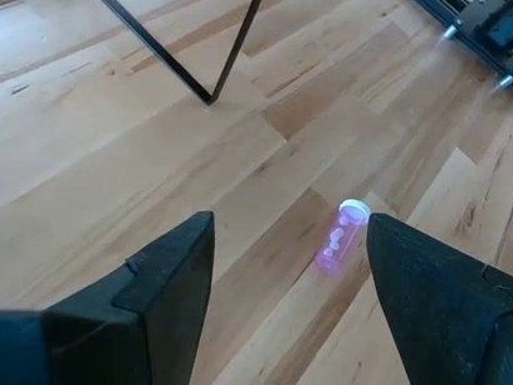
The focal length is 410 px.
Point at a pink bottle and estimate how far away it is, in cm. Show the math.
Position in the image: (352, 215)
Edges: (326, 271), (359, 201)
Apparent size = sqrt((359 - 326)^2 + (271 - 201)^2) = 77 px
Physical size: about 6.5 cm
Distance = focal length * physical size / apparent size = 410 * 6.5 / 77 = 34.6 cm
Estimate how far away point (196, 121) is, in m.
0.357
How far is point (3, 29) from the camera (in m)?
0.334
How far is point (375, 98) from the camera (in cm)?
46.1
